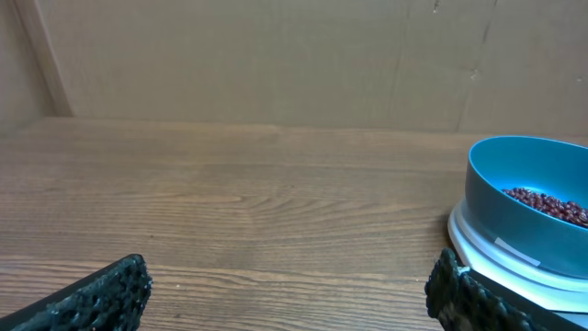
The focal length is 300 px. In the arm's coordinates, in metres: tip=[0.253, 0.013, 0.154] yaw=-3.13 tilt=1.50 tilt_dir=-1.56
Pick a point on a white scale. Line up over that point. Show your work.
White scale: pixel (556, 291)
Spot straight below the gripper: below the picture
Gap right in the picture ≈ 0.232 m
Gap up in the picture ≈ 0.104 m
Picture right, in the arm's axes = (cos(yaw), sin(yaw)) = (cos(-3.13), sin(-3.13)) = (-1.000, -0.012)
Picture up, in the arm's axes = (-sin(yaw), cos(yaw)) = (0.012, -1.000)
Move = gap right × picture right + gap up × picture up = 0.232 × (-1.000, -0.012) + 0.104 × (0.012, -1.000) = (-0.231, -0.107) m
New position = tip + move = (0.253, 0.013) + (-0.231, -0.107) = (0.022, -0.094) m
Distance to move = √((-0.231)² + (-0.107)²) = 0.255 m
Already lined up (within 0.02 m)? 0.255 ≥ 0.02, so no
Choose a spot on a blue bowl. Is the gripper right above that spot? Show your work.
Blue bowl: pixel (539, 165)
Spot straight below the gripper: below the picture
Gap right in the picture ≈ 0.286 m
Gap up in the picture ≈ 0.233 m
Picture right, in the arm's axes = (cos(yaw), sin(yaw)) = (cos(-3.13), sin(-3.13)) = (-1.000, -0.012)
Picture up, in the arm's axes = (-sin(yaw), cos(yaw)) = (0.012, -1.000)
Move = gap right × picture right + gap up × picture up = 0.286 × (-1.000, -0.012) + 0.233 × (0.012, -1.000) = (-0.283, -0.236) m
New position = tip + move = (0.253, 0.013) + (-0.283, -0.236) = (-0.030, -0.223) m
Distance to move = √((-0.283)² + (-0.236)²) = 0.368 m
Lined up (within 0.02 m)? 0.368 ≥ 0.02, so no
